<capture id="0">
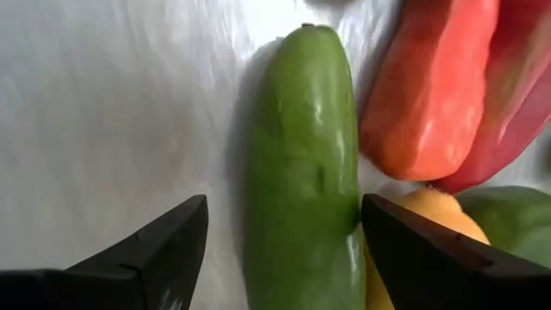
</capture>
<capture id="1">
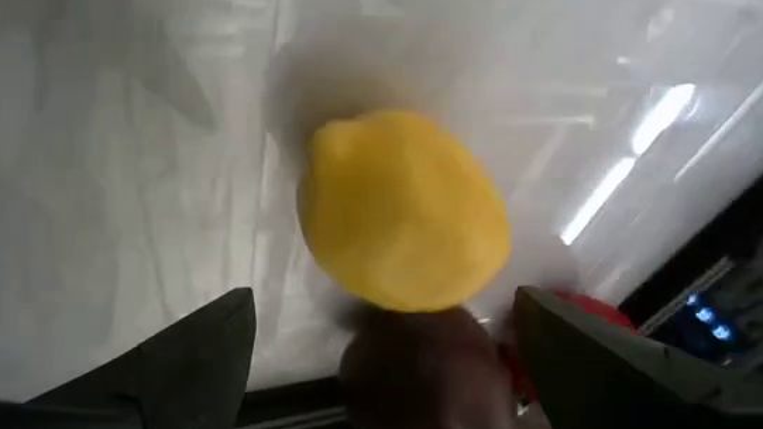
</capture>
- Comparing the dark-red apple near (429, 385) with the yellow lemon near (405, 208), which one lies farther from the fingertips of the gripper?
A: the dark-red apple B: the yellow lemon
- A: the dark-red apple
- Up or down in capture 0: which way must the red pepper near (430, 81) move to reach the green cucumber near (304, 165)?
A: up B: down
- B: down
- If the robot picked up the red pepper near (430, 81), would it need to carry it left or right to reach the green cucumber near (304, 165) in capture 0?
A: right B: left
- B: left
